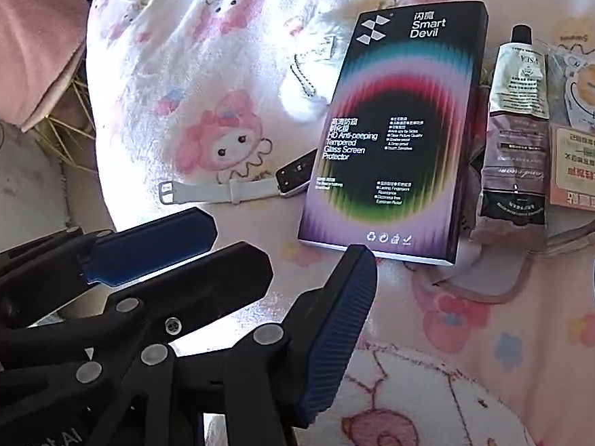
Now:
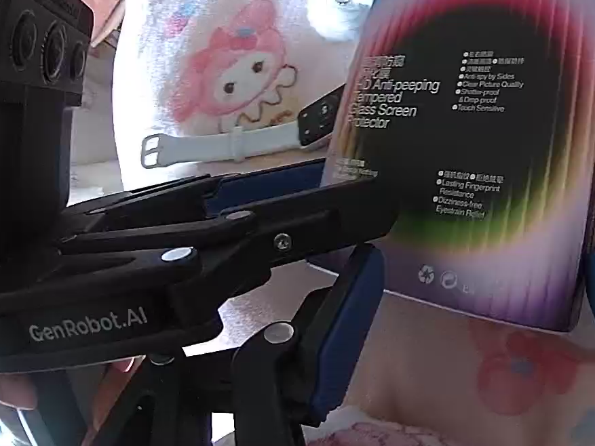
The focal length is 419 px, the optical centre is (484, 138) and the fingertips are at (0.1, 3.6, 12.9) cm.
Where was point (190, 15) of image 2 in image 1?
[180, 99]
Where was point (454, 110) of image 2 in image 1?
[385, 150]
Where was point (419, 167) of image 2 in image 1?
[366, 180]
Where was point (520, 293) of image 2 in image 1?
[421, 240]
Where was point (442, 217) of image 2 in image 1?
[379, 205]
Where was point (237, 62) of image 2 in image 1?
[226, 135]
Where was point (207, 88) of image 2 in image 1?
[204, 152]
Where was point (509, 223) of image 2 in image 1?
[414, 205]
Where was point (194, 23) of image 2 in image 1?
[184, 105]
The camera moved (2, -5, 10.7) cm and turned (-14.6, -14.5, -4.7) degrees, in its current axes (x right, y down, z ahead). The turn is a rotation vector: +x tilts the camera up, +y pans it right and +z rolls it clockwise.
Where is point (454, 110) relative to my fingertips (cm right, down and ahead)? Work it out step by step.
Match in image 1: (385, 150)
Lens distortion: small
With the camera's turn undone = (385, 150) rotated by (14.6, 14.5, 4.7) degrees = (496, 38)
Shift in y = 38 - 110 = -72 px
Pixels from centre = 38 - 138 = -100 px
Depth = (focal length * move down - pixels from centre * move ahead) / shift = (419 * (-5) - (-100) * 10.7) / (-72) = (-2095 - (-1070)) / (-72) = -1025 / (-72) = 14.2 cm
Right of the camera = (x - centre x) * depth / focal length = (454 - 484) * 14.2 / 419 = -1.0 cm
Down from the camera = (y - centre y) * depth / focal length = (110 - 138) * 14.2 / 419 = -0.9 cm
From the fingertips = (right, down, depth) - fingertips = (-1.0, -0.9, 14.2) - (0.1, 3.6, 12.9) = (-1.1, -4.5, 1.3) cm
If I closed now, would that point be between the fingertips? no
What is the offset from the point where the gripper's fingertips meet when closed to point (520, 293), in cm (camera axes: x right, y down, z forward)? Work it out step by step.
Match in image 1: (421, 240)
Lens distortion: small
With the camera's turn undone = (421, 240) rotated by (14.6, 14.5, 4.7) degrees = (525, 130)
Shift in y = 130 - 293 = -163 px
Pixels from centre = 130 - 138 = -8 px
Depth = (focal length * move down - pixels from centre * move ahead) / shift = (419 * (-5) - (-8) * 10.7) / (-163) = (-2095 - (-85.6)) / (-163) = -2009.4 / (-163) = 12.3 cm
Right of the camera ≈ 1.1 cm
Down from the camera ≈ 4.8 cm
From the fingertips = (right, down, depth) - fingertips = (1.1, 4.8, 12.3) - (0.1, 3.6, 12.9) = (1.0, 1.2, -0.6) cm
If I closed now, would that point be between the fingertips? yes
